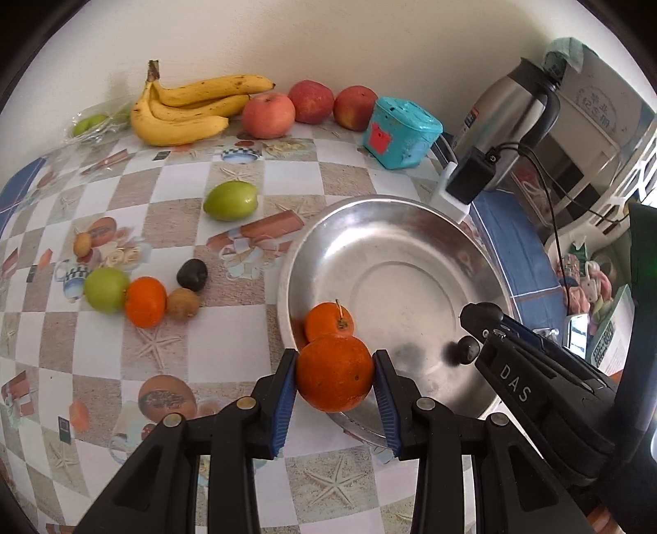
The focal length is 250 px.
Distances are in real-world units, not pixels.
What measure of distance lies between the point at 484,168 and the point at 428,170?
13.0 centimetres

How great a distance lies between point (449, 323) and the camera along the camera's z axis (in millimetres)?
232

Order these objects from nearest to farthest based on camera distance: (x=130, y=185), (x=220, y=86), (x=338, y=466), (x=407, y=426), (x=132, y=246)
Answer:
1. (x=407, y=426)
2. (x=338, y=466)
3. (x=132, y=246)
4. (x=130, y=185)
5. (x=220, y=86)

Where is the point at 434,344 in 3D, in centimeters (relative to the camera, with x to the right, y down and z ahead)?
(9.5, 5.1, 21.9)

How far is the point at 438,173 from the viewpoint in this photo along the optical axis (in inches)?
13.72

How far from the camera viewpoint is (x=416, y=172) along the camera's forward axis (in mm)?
331

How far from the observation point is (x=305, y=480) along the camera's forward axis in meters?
0.147

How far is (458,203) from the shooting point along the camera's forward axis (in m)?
0.278

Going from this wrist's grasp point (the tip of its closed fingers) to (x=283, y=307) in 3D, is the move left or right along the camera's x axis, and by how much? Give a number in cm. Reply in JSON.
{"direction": "left", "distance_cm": 3.3}

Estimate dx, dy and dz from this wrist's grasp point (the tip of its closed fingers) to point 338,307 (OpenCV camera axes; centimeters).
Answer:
(0.5, -2.2, 5.0)

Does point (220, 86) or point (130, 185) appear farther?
point (220, 86)

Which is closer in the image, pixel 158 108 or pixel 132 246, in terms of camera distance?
pixel 132 246

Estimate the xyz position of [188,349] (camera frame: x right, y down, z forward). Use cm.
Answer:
(-11.2, 4.6, 16.9)

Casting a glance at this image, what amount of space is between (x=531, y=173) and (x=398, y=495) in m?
0.676

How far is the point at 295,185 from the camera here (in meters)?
0.260

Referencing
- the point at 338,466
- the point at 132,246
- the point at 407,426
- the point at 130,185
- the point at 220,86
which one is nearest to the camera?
the point at 407,426

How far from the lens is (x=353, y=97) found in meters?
0.299

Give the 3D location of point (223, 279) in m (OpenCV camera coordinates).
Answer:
(-0.092, -0.008, 0.199)

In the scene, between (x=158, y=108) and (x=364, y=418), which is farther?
(x=158, y=108)

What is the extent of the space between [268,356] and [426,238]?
0.201 meters

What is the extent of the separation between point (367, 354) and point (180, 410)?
14.9 centimetres

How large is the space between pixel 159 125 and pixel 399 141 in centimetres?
32.3

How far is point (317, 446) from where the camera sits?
161mm

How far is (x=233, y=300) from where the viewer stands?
19.5 cm

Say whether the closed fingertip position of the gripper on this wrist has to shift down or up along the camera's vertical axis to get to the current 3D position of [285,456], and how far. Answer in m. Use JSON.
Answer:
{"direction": "down", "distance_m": 0.087}

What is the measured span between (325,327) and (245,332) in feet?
0.214

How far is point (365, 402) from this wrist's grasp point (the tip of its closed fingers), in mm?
76
